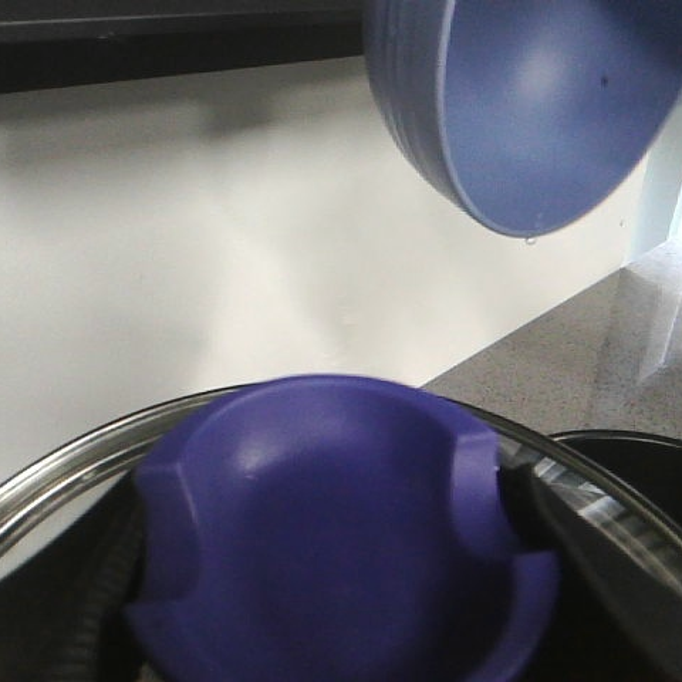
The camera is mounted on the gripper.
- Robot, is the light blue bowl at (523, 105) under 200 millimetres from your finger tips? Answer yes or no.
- No
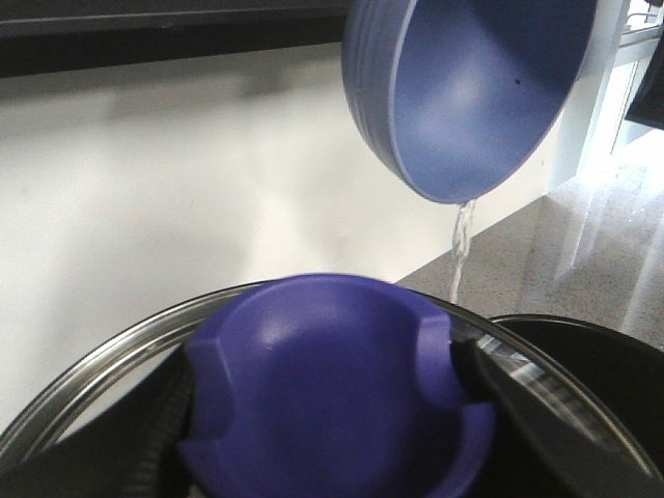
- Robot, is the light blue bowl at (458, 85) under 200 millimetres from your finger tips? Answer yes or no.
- No
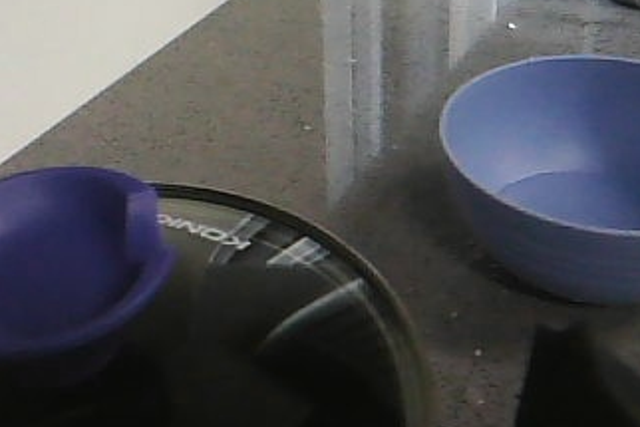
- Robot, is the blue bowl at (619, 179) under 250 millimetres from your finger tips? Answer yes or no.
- No
